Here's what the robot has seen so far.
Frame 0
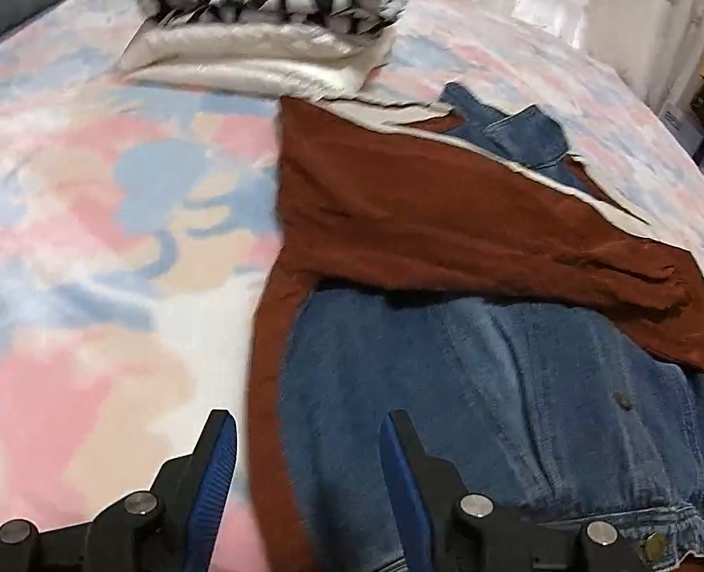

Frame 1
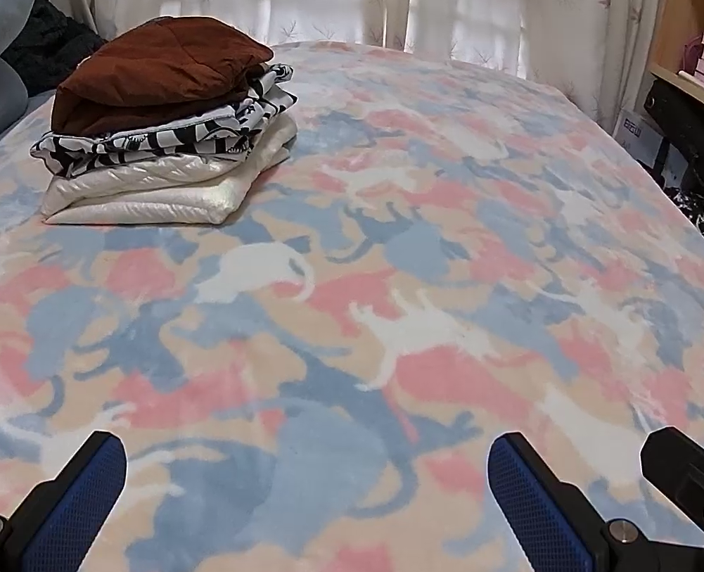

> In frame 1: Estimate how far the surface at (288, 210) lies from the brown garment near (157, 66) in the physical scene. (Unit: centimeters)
24.4
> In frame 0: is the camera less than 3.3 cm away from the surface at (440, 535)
no
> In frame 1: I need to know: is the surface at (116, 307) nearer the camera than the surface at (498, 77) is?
yes
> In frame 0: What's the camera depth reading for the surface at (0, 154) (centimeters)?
28.7
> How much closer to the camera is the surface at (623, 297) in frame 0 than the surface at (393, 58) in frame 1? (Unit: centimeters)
85.7
